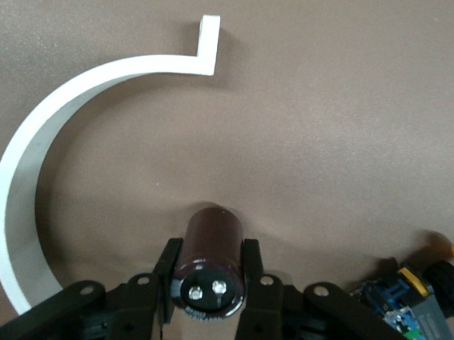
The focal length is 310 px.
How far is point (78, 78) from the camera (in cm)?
12.5
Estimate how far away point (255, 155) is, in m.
0.16
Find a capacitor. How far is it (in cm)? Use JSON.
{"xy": [207, 282], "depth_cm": 11.6}
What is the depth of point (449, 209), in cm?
17.8
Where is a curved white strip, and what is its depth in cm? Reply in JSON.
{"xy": [27, 279], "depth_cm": 14.0}
